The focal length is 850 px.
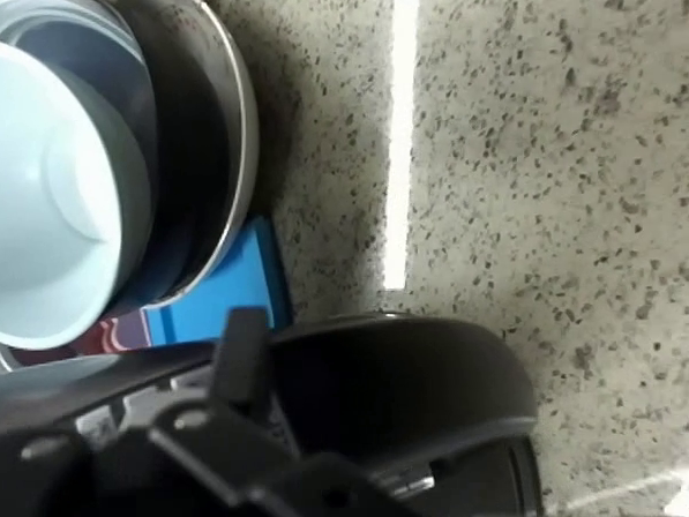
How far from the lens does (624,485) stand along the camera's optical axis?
31.4 centimetres

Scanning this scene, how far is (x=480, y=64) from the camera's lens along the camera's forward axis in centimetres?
35.3

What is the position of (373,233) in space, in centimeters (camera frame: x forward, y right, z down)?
(39.5, 1.3, -1.2)

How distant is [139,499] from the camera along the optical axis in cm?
11.1

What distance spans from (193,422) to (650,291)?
0.764 feet

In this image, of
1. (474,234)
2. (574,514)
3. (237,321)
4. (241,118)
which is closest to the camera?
(237,321)

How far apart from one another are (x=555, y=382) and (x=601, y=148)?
0.303ft

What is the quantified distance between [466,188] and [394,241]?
46 millimetres

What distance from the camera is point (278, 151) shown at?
437 millimetres

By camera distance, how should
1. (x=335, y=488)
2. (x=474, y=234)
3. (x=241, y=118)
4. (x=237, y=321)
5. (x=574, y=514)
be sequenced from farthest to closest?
(x=241, y=118), (x=474, y=234), (x=574, y=514), (x=237, y=321), (x=335, y=488)

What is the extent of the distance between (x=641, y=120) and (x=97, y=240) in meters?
0.295

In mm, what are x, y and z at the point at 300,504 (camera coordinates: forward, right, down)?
(90, -5, 26)

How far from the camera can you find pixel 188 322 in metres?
0.476

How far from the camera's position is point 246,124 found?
40.9 cm

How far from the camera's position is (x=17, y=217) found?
465 millimetres

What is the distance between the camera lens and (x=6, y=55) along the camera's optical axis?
378 mm

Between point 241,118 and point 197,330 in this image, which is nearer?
point 241,118

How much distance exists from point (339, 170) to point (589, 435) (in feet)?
0.554

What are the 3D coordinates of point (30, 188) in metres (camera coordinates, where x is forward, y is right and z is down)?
(0.469, -0.174, -0.039)

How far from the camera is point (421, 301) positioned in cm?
37.6

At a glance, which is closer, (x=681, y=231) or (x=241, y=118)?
(x=681, y=231)

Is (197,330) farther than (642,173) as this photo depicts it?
Yes
